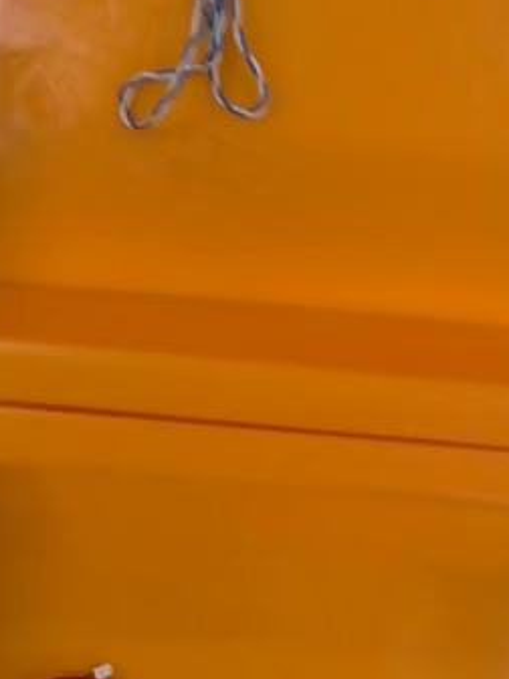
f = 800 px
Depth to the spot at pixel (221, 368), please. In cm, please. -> Roughly 18.9 cm.
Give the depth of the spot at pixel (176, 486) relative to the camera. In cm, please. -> Roughly 26.1 cm.
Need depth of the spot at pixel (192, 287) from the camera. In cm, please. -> Roughly 24.9 cm.
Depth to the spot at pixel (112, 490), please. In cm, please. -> Roughly 26.2 cm.
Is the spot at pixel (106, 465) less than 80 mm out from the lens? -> Nope.
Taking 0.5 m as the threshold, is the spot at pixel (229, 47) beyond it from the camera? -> Nope.
